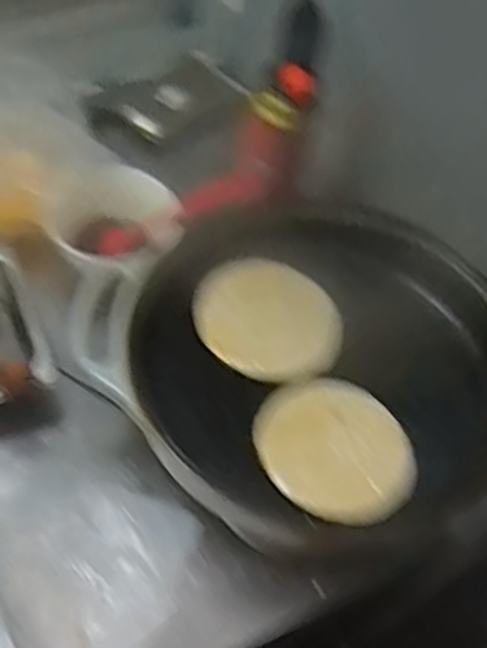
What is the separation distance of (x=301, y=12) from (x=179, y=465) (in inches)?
16.08

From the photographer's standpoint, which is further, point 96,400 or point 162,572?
point 96,400

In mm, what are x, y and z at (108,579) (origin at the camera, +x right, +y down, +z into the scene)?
(-111, 212, 574)

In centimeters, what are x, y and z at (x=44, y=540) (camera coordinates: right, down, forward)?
(-16.7, 18.4, 58.5)

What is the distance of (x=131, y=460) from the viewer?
2.132ft

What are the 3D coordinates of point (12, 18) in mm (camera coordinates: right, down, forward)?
(-284, -367, 925)

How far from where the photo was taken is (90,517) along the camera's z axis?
24.03 inches

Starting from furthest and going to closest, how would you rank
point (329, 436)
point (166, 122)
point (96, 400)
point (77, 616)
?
point (166, 122), point (96, 400), point (329, 436), point (77, 616)

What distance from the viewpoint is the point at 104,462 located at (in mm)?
647

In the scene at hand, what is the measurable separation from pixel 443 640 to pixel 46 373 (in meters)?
0.819

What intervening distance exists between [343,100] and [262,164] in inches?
14.98

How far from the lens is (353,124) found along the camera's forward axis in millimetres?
1123

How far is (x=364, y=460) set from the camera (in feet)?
1.983

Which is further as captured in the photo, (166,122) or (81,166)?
(166,122)

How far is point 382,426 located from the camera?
0.626 meters

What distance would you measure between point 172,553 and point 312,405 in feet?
0.571

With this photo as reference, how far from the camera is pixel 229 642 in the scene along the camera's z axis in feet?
1.873

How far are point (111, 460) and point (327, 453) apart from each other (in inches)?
7.69

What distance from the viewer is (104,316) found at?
0.628 meters

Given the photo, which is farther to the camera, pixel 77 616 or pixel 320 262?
pixel 320 262

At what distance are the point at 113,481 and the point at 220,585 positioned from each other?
0.439 feet

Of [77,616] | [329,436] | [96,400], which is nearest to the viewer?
[77,616]

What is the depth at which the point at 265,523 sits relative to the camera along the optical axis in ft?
1.946
